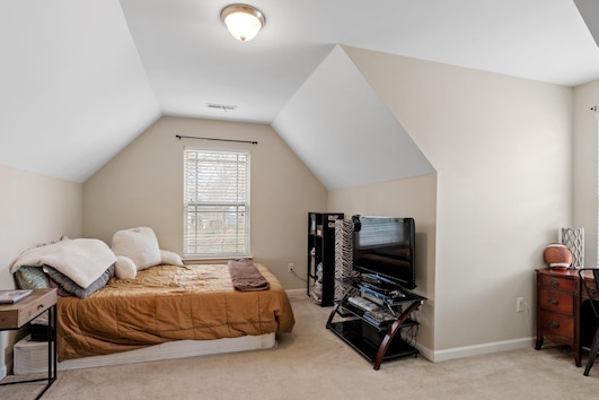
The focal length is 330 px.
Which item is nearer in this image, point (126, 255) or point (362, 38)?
point (362, 38)

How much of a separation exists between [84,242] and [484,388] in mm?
3706

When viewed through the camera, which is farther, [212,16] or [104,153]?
[104,153]

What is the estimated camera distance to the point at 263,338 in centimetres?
299

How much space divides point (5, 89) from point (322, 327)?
10.6 ft

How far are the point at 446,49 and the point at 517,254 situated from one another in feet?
6.57

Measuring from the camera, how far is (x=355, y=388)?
7.61ft

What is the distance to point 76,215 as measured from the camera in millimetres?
4011

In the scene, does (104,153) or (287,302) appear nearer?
(287,302)

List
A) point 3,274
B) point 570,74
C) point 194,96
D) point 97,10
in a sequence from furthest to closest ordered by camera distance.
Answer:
point 194,96, point 570,74, point 3,274, point 97,10

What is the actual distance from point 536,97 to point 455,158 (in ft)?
3.69

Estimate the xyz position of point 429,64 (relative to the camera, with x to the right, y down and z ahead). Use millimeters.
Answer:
(1088, -1125, 2824)

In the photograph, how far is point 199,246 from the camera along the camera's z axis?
463 cm

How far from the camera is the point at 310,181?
5.09 m

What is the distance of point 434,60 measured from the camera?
282 centimetres

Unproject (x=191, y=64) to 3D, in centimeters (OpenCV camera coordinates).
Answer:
(-95, -118, 295)

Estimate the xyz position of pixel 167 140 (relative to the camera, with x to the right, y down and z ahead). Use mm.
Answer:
(-1796, -799, 4531)

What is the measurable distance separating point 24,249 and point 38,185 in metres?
0.63

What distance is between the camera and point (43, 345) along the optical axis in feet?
8.17

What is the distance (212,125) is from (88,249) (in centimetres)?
231

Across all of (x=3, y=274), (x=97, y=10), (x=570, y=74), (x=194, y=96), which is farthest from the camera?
(x=194, y=96)

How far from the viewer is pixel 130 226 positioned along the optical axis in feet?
14.3

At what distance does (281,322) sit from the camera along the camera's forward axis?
298 centimetres
